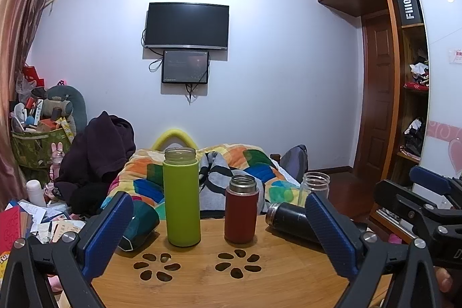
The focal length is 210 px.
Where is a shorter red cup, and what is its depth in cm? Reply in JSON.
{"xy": [242, 208], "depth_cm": 34.9}
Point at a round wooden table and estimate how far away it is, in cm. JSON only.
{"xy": [220, 304], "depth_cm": 21.0}
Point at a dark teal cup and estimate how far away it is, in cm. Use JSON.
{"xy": [139, 225], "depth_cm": 32.1}
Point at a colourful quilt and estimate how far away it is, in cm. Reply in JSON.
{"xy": [231, 157], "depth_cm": 111.0}
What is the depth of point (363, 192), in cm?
181.1
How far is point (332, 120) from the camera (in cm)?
216.1
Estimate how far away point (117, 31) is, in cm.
157.9
